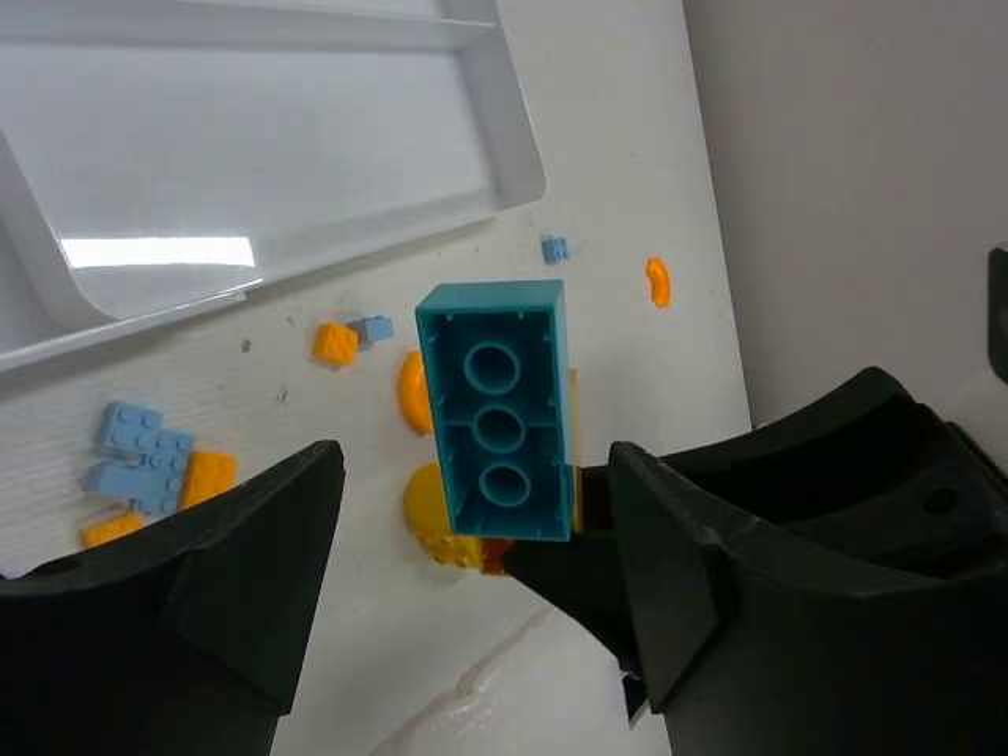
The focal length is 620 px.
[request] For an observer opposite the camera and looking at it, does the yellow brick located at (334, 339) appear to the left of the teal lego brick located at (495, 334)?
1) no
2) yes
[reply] 1) no
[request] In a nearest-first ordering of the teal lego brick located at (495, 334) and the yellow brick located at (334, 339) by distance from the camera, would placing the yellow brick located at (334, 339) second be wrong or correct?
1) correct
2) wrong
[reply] 1) correct
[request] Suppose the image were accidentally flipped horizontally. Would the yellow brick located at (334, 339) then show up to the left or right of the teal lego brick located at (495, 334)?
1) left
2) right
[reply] 2) right
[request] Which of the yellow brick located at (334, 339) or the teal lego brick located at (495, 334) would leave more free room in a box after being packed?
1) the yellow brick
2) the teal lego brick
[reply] 1) the yellow brick
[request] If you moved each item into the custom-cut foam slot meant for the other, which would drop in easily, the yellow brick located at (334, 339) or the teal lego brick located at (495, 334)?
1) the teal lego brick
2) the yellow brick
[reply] 2) the yellow brick
